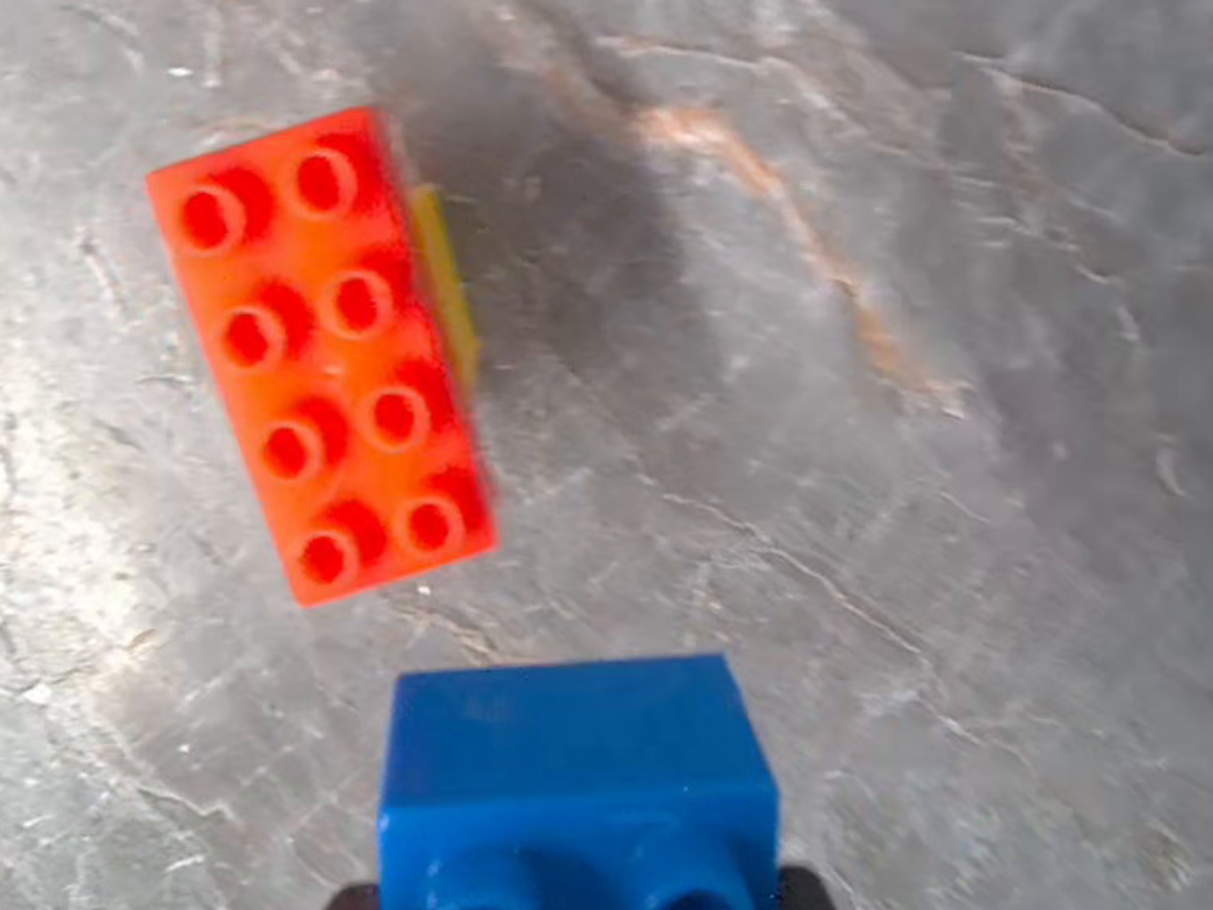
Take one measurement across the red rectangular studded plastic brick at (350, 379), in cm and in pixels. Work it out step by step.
Physical span: about 6.3 cm
Opposite edges: (270, 136), (416, 575)
Apparent span = sqrt((416 - 270)^2 + (575 - 136)^2) = 463 px
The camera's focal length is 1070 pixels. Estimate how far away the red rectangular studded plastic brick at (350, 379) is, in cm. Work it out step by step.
Distance from the camera = focal length * physical span / apparent span = 1070 * 6.3 / 463 = 14.6 cm
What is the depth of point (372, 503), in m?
0.16
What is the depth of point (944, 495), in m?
0.23
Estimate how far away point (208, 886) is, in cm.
24.1
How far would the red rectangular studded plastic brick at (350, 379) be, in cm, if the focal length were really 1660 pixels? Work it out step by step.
Distance from the camera = focal length * physical span / apparent span = 1660 * 6.3 / 463 = 22.6 cm
